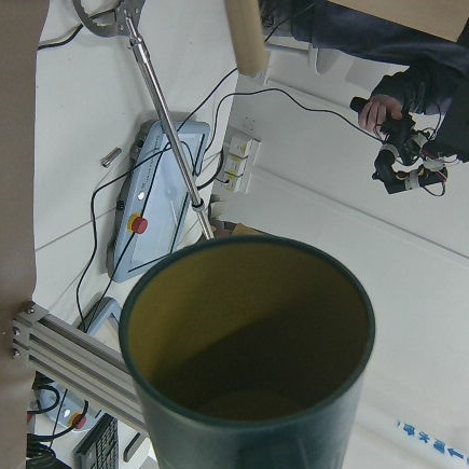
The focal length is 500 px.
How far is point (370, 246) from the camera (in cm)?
245.2
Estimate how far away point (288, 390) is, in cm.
21.1
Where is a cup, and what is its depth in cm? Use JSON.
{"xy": [247, 333], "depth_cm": 20.1}
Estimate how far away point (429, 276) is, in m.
2.379
